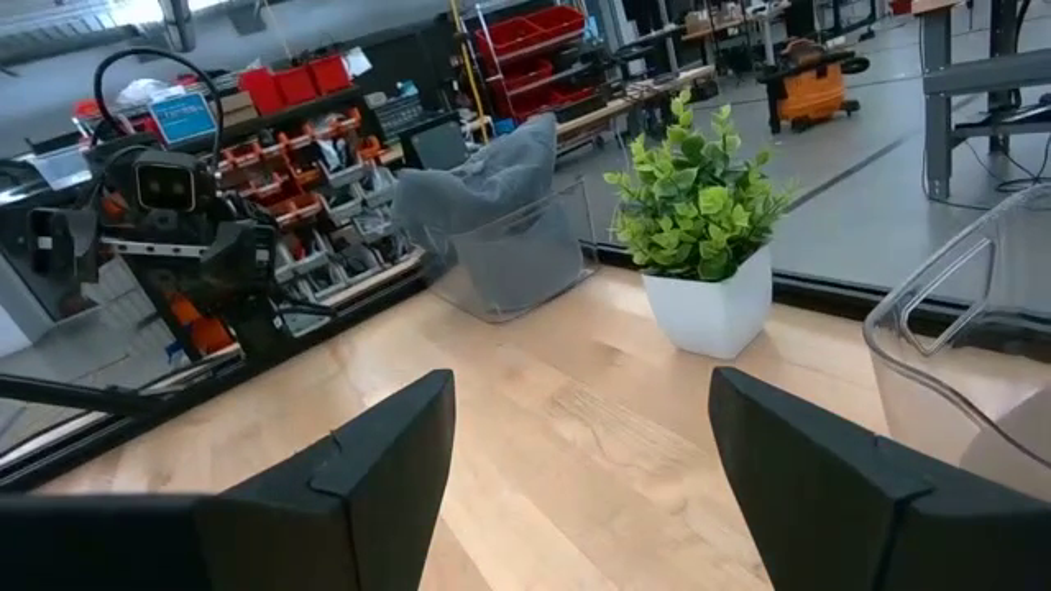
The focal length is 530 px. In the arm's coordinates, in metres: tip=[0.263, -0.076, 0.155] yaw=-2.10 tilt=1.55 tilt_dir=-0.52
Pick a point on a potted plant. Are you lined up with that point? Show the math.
Potted plant: pixel (702, 202)
Spot straight below the gripper: below the image
Error right in the image ≈ 0.085 m
Error up in the image ≈ 0.220 m
Image right, in the arm's axes = (cos(yaw), sin(yaw)) = (cos(-2.10), sin(-2.10)) = (-0.505, -0.863)
Image up, in the arm's axes = (-sin(yaw), cos(yaw)) = (0.863, -0.505)
Move = error right · image right + error up · image up = 0.085 · (-0.505, -0.863) + 0.220 · (0.863, -0.505) = (0.147, -0.184) m
Target = tip + move = (0.263, -0.076) + (0.147, -0.184) = (0.410, -0.260) m
Length of the move = √(0.147² + (-0.184)²) = 0.236 m
Lined up (within 0.02 m)? 0.236 ≥ 0.02, so no
